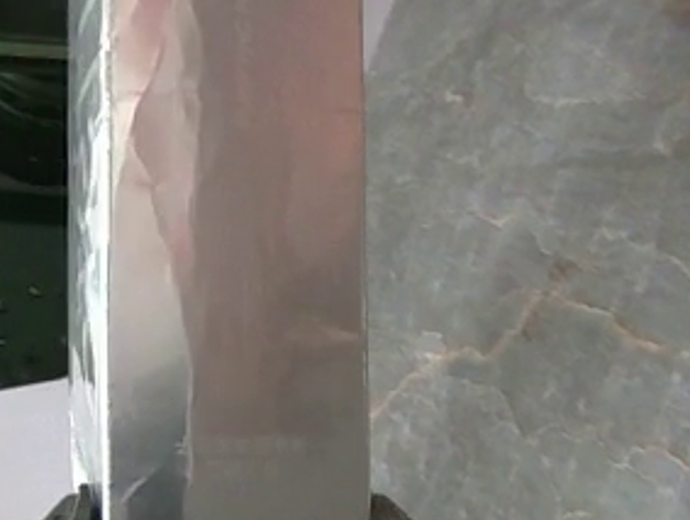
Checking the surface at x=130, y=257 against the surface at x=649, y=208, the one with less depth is the surface at x=130, y=257.
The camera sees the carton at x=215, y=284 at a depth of 4.7 inches.
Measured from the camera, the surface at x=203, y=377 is 4.6 inches away.
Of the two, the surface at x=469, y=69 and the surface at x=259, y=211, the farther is the surface at x=469, y=69.
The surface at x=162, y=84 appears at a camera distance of 4.8 inches.
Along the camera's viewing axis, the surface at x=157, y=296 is 4.6 inches out.
